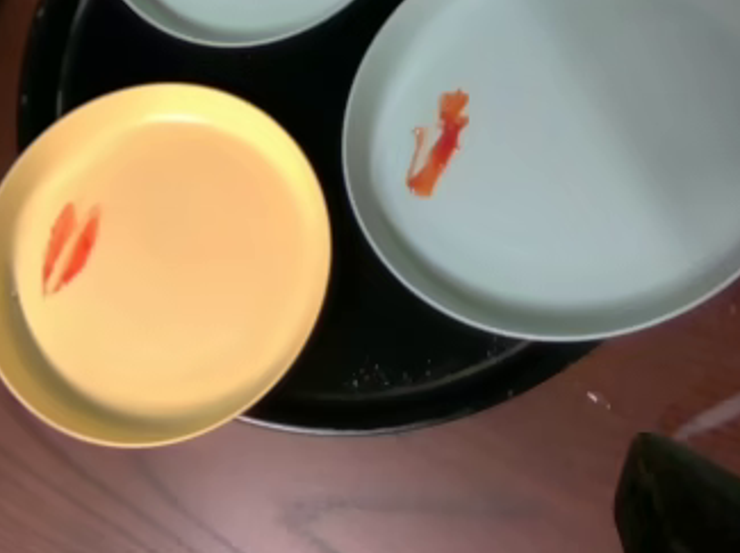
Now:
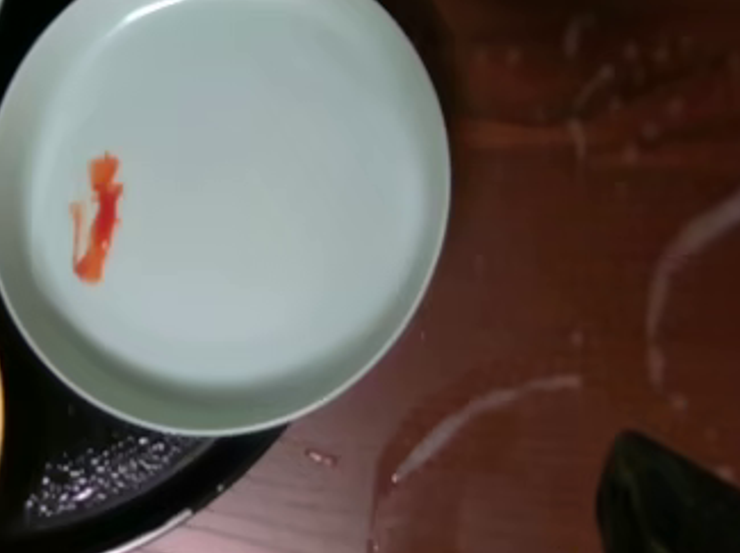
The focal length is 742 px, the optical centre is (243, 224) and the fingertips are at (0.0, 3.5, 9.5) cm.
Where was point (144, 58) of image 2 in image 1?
[516, 13]
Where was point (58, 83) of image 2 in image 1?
[429, 22]
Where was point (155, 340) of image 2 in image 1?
[468, 254]
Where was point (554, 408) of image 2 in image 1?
out of view
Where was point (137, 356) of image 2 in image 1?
[449, 264]
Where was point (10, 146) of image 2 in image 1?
[375, 70]
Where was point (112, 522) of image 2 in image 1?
[390, 407]
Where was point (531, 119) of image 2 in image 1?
out of view
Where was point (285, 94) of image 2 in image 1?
[648, 63]
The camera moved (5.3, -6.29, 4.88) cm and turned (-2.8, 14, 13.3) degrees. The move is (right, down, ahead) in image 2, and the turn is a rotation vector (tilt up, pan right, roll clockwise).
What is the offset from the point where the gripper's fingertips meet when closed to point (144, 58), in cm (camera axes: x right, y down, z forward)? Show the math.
Same point in image 1: (516, 13)
Lens distortion: small
With the camera's turn undone = (516, 13) rotated by (2.8, -14, -13.3) degrees = (271, -50)
Shift in x = 271 − 144 = 127 px
Pixels from centre = 271 − 243 = 28 px
Depth = (focal length × move right − pixels from centre × move ahead) / shift = (742 × 5.3 − 28 × 4.88) / 127 = (3932.6 − 136.64) / 127 = 3795.96 / 127 = 29.9 cm
Right of the camera = (x − centre x) × depth / focal length = (144 − 243) × 29.9 / 742 = -4.0 cm
Down from the camera = (y − centre y) × depth / focal length = (58 − 224) × 29.9 / 742 = -6.7 cm
Offset = (right, down, depth) − fingertips = (-4.0, -6.7, 29.9) − (0.0, 3.5, 9.5) = (-4.0, -10.2, 20.4) cm
Is that point where the fingertips would close? no
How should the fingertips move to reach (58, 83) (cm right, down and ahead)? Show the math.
Same point in image 1: (429, 22)
Lens distortion: small
With the camera's turn undone = (429, 22) rotated by (2.8, -14, -13.3) degrees = (192, -29)
Shift in x = 192 − 58 = 134 px
Pixels from centre = 192 − 243 = -51 px
Depth = (focal length × move right − pixels from centre × move ahead) / shift = (742 × 5.3 − (-51) × 4.88) / 134 = (3932.6 − (-248.88)) / 134 = 4181.48 / 134 = 31.2 cm
Right of the camera = (x − centre x) × depth / focal length = (58 − 243) × 31.2 / 742 = -7.8 cm
Down from the camera = (y − centre y) × depth / focal length = (83 − 224) × 31.2 / 742 = -5.9 cm
Offset = (right, down, depth) − fingertips = (-7.8, -5.9, 31.2) − (0.0, 3.5, 9.5) = (-7.8, -9.4, 21.7) cm
Is that point where the fingertips would close? no
